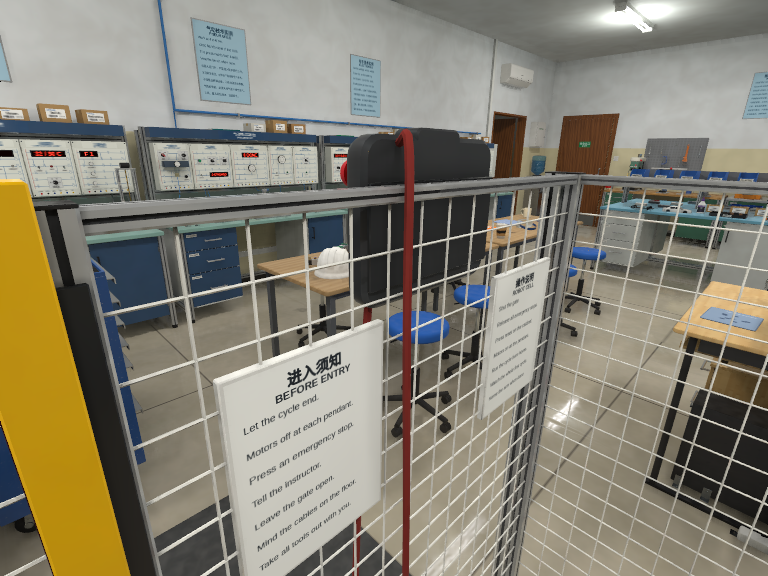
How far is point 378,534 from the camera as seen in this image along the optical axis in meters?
1.54

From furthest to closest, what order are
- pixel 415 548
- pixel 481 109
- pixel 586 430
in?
pixel 481 109 > pixel 586 430 > pixel 415 548

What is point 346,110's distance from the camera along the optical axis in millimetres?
4836

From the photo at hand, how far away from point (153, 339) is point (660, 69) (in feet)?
28.56

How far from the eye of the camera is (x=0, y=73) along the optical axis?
276.6 centimetres

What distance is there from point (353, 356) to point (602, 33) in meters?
7.67

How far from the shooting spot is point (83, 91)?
10.173 ft

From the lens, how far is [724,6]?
4.96 m

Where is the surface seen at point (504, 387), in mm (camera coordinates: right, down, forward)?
(254, 210, 845)

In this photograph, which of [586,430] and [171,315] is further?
[171,315]

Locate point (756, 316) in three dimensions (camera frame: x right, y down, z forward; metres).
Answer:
(1.583, 0.121, 1.703)

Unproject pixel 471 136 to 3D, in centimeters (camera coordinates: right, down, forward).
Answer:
(140.6, -243.5, 643.7)

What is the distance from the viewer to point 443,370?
106.53 inches

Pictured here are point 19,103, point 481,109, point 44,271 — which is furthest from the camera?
point 481,109

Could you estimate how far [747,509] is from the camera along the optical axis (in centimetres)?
162.2

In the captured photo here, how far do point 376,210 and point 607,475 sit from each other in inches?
76.35

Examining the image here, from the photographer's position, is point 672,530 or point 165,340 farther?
point 165,340

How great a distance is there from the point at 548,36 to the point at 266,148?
5.15 meters

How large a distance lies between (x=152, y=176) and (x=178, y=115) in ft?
1.99

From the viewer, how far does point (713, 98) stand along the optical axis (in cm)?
655.0

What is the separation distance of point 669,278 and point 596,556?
4.43m

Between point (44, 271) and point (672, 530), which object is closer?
point (44, 271)

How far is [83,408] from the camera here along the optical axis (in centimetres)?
26.3
